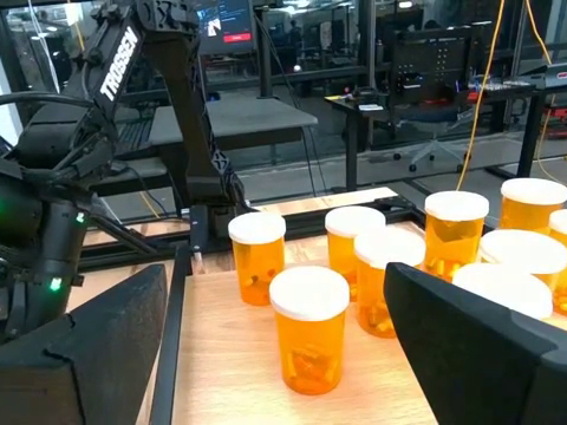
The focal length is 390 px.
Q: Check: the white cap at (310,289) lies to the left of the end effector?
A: No.
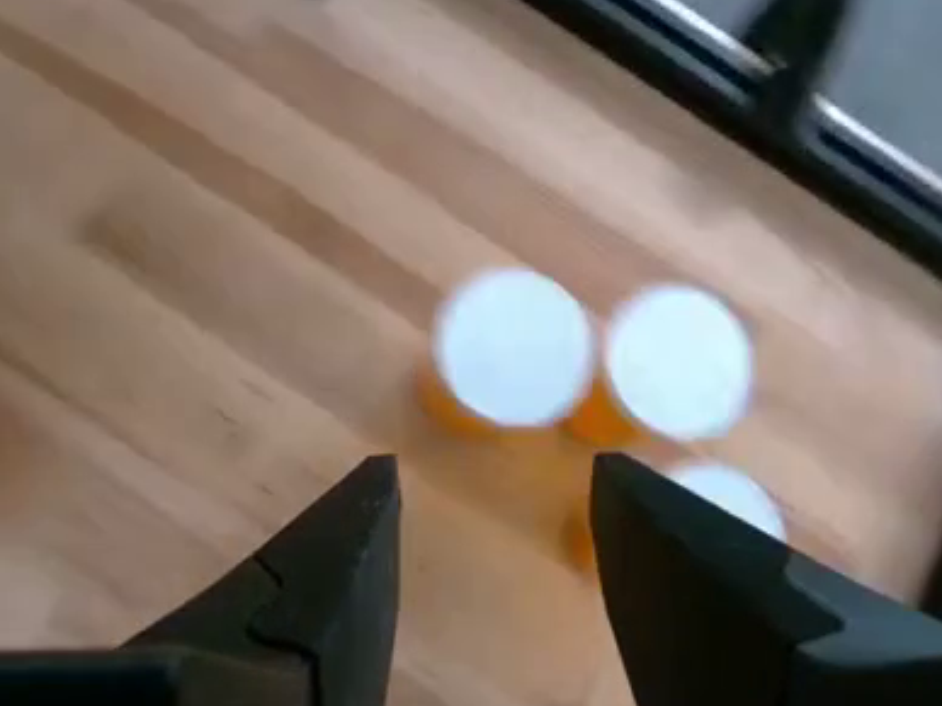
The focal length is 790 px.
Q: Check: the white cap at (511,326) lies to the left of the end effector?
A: No.
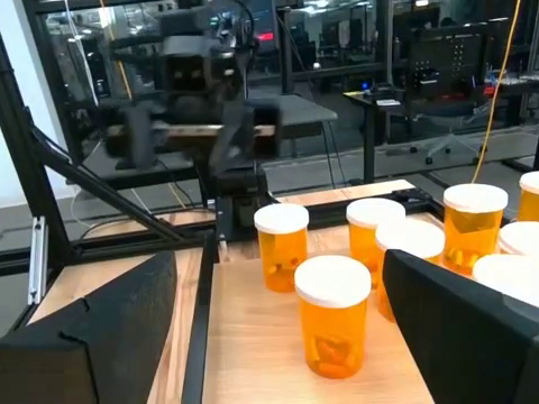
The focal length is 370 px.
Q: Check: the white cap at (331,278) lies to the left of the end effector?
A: No.
